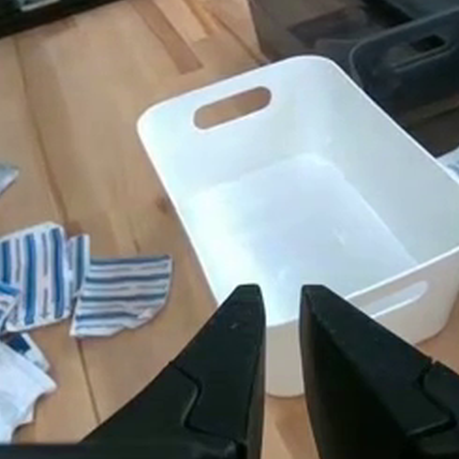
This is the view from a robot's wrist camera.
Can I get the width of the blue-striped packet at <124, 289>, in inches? Approximately 2.2 in
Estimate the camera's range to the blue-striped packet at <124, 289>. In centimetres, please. Approximately 39.3 cm
